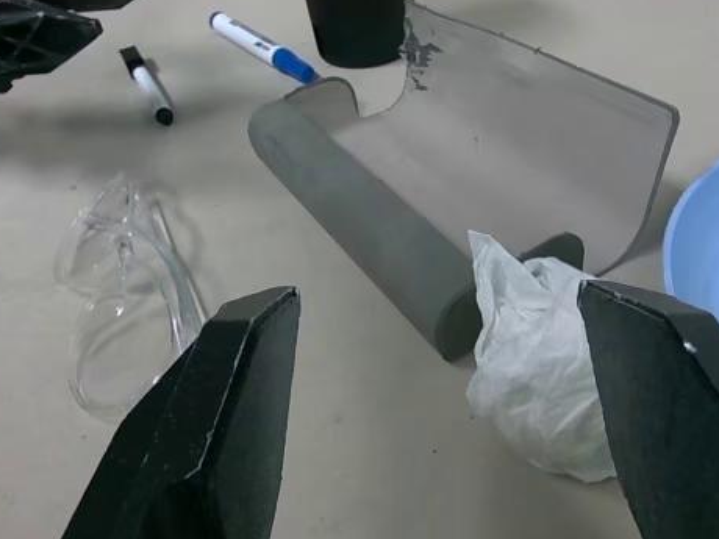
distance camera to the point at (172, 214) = 25.5cm.
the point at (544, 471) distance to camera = 15.5cm.
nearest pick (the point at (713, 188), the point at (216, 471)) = The point at (216, 471).
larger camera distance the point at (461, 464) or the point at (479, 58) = The point at (479, 58).
